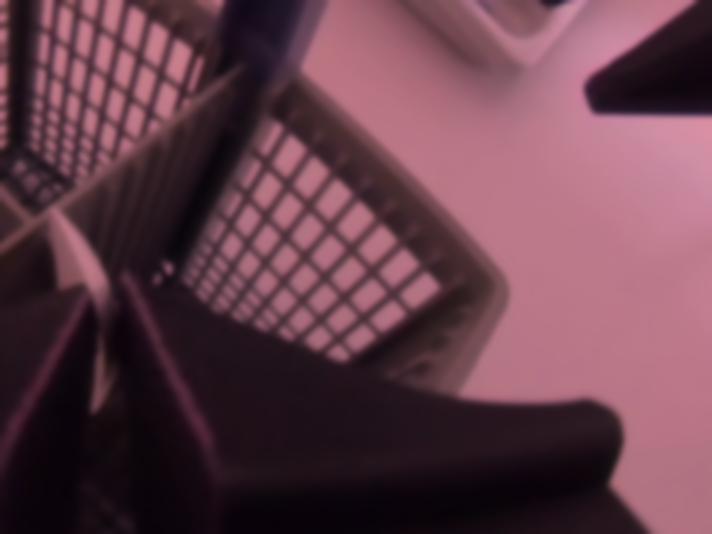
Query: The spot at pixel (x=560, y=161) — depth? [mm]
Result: 354 millimetres
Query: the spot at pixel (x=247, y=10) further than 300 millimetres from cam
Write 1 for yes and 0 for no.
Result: 0
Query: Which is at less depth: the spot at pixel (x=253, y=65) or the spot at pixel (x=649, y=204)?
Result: the spot at pixel (x=253, y=65)
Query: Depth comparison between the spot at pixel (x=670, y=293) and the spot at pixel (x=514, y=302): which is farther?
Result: the spot at pixel (x=670, y=293)
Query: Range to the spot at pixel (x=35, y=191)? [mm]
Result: 213 millimetres
